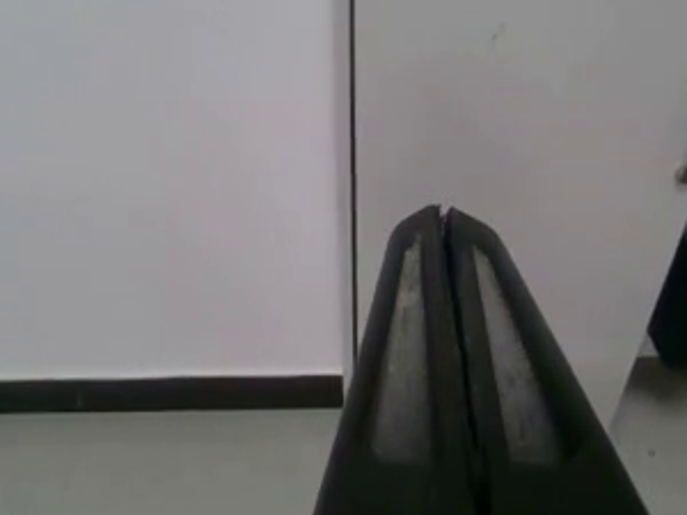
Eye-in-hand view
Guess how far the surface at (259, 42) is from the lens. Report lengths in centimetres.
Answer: 69.2 centimetres
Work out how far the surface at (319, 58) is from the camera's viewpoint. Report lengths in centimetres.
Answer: 68.8 centimetres
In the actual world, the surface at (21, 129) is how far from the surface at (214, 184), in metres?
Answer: 0.191 metres
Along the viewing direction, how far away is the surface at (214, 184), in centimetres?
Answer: 79.8 centimetres
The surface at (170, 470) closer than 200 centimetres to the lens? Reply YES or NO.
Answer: YES
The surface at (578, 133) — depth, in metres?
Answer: 0.447 metres
